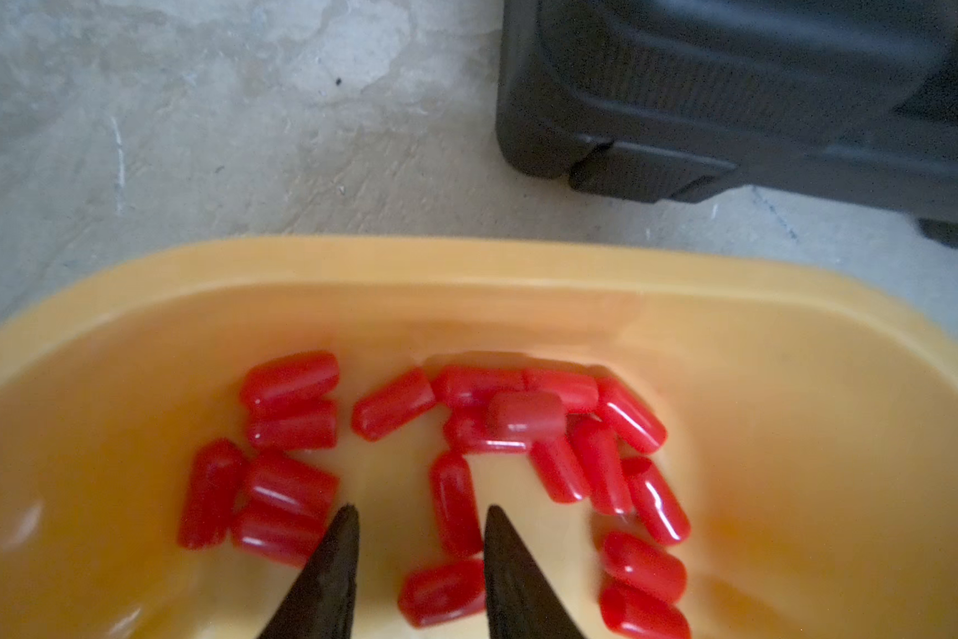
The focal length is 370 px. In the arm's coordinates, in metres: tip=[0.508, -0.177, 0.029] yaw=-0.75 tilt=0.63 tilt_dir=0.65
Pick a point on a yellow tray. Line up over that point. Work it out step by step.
Yellow tray: pixel (846, 482)
Going straight down, the gripper lands at: (421, 520)
Offset right in the image ≈ 0.074 m
Offset up in the image ≈ 0.018 m
Image right, in the arm's axes = (cos(yaw), sin(yaw)) = (cos(-0.75), sin(-0.75)) = (0.732, -0.682)
Image up, in the arm's axes = (-sin(yaw), cos(yaw)) = (0.682, 0.732)
Move = offset right · image right + offset up · image up = 0.074 · (0.732, -0.682) + 0.018 · (0.682, 0.732) = (0.066, -0.037) m
Goal = tip + move = (0.508, -0.177) + (0.066, -0.037) = (0.574, -0.214) m
Distance to move = √(0.066² + (-0.037)²) = 0.076 m
Lined up already (within 0.02 m)? 0.076 ≥ 0.02, so no
